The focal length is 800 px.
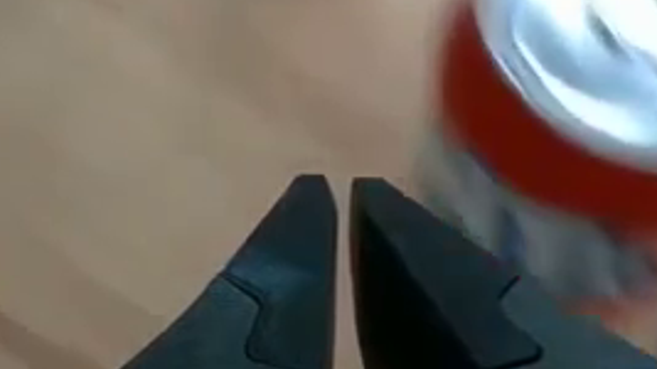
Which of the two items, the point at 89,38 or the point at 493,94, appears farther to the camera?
the point at 89,38

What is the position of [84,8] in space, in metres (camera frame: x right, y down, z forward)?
(-0.091, -0.065, 0.288)

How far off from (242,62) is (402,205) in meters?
0.190

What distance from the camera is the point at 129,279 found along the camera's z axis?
0.246 meters

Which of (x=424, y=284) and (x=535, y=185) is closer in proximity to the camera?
(x=424, y=284)

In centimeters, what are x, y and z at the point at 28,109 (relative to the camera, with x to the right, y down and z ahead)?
(-10.5, -2.6, 27.1)

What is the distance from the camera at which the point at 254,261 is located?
8.0 cm

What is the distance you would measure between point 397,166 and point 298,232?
0.173m

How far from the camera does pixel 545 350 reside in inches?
2.56

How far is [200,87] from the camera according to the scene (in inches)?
10.74

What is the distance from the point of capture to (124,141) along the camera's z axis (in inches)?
10.43

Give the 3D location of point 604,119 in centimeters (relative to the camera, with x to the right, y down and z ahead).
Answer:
(4.5, -1.1, 13.4)

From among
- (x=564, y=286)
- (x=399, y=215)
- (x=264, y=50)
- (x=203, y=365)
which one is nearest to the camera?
(x=203, y=365)

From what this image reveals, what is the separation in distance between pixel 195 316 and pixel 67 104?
221mm

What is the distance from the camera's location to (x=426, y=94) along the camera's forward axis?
26.8 centimetres

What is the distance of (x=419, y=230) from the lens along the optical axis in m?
0.089

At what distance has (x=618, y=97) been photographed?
13.2 cm

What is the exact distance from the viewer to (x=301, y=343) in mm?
65

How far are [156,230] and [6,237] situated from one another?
192mm

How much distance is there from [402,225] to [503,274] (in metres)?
0.015

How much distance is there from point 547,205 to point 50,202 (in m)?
0.168

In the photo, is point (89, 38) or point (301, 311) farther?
point (89, 38)

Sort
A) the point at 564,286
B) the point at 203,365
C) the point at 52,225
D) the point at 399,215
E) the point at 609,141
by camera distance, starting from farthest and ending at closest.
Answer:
the point at 52,225 → the point at 564,286 → the point at 609,141 → the point at 399,215 → the point at 203,365
